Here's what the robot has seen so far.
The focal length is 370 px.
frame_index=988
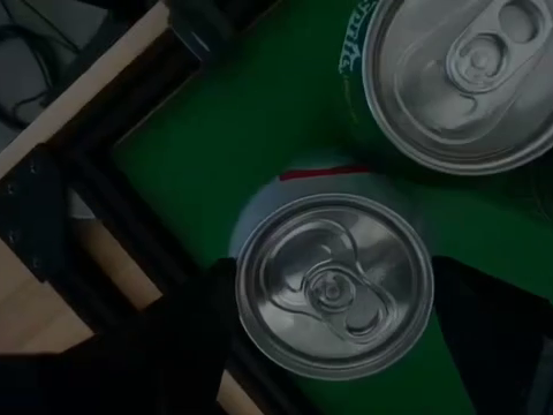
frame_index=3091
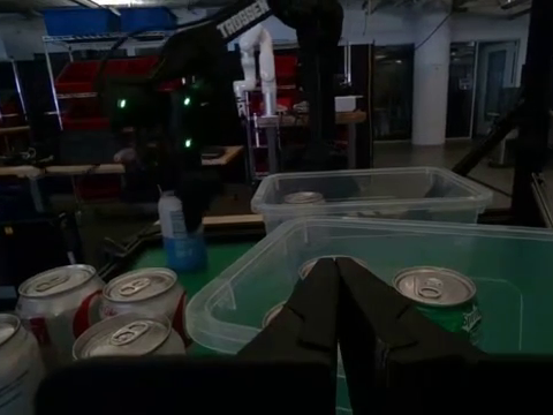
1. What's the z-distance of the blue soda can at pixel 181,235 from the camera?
23.1 in
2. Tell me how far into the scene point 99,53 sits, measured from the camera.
143.3 in
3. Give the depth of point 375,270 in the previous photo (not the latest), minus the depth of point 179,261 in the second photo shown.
-19.6 in
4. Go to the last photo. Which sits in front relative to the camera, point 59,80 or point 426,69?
Point 59,80
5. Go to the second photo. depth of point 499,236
11.0 in
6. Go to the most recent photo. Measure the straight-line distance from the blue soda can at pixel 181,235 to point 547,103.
26.2 in
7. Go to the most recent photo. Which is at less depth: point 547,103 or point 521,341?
Point 521,341
